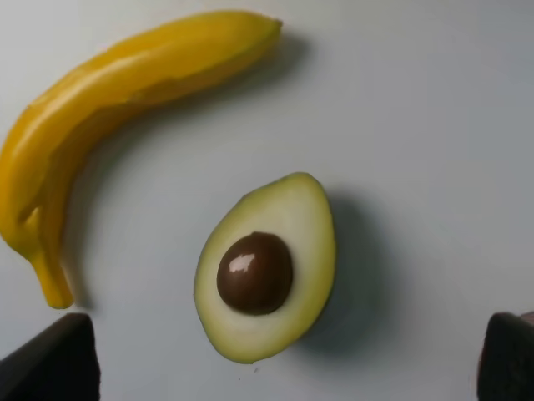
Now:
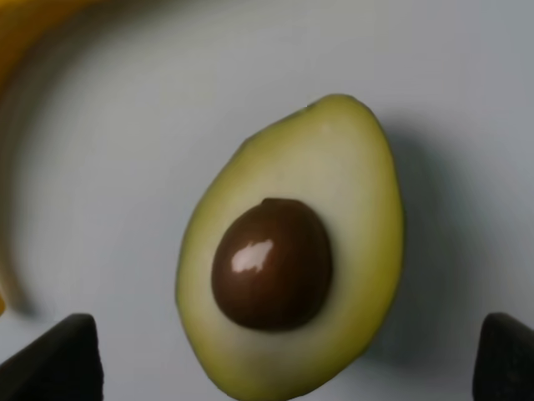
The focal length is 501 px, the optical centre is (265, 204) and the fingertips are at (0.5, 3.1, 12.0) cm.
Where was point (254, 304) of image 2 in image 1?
[242, 294]
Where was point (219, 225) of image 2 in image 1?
[224, 246]
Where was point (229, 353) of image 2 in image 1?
[225, 328]
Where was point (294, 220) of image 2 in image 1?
[270, 244]
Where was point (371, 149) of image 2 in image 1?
[317, 205]
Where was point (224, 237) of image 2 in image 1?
[226, 253]
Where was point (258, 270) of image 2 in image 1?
[245, 271]
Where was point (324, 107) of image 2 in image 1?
[291, 179]
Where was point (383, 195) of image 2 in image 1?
[324, 232]
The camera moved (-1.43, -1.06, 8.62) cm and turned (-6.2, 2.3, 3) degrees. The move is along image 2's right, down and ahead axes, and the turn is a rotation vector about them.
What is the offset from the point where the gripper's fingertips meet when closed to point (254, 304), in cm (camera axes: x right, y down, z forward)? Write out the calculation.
Match in image 1: (242, 294)
Lens distortion: small
Corrected for the turn = (242, 294) rotated by (6.2, -2.3, -3) degrees = (226, 241)
Disparity in y = 241 − 304 = -63 px
Pixels from centre = 241 − 204 = 37 px
Depth = (focal length × move down − pixels from centre × move ahead) ÷ disparity = (501 × (-1.06) − 37 × 8.62) ÷ (-63) = (-531.06 − 318.94) ÷ (-63) = -850 ÷ (-63) = 13.5 cm
Right of the camera = (x − centre x) × depth ÷ focal length = (254 − 265) × 13.5 ÷ 501 = -0.3 cm
Down from the camera = (y − centre y) × depth ÷ focal length = (304 − 204) × 13.5 ÷ 501 = 2.7 cm
Offset = (right, down, depth) − fingertips = (-0.3, 2.7, 13.5) − (0.5, 3.1, 12.0) = (-0.8, -0.4, 1.5) cm
Is that point where the fingertips would close? no
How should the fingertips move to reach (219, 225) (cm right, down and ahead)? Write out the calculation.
Match in image 1: (224, 246)
Lens distortion: small
Corrected for the turn = (224, 246) rotated by (6.2, -2.3, -3) degrees = (205, 194)
Disparity in y = 194 − 225 = -31 px
Pixels from centre = 194 − 204 = -10 px
Depth = (focal length × move down − pixels from centre × move ahead) ÷ disparity = (501 × (-1.06) − (-10) × 8.62) ÷ (-31) = (-531.06 − (-86.2)) ÷ (-31) = -444.86 ÷ (-31) = 14.4 cm
Right of the camera = (x − centre x) × depth ÷ focal length = (219 − 265) × 14.4 ÷ 501 = -1.3 cm
Down from the camera = (y − centre y) × depth ÷ focal length = (225 − 204) × 14.4 ÷ 501 = 0.6 cm
Offset = (right, down, depth) − fingertips = (-1.3, 0.6, 14.4) − (0.5, 3.1, 12.0) = (-1.8, -2.5, 2.4) cm
Is that point where the fingertips would close? no
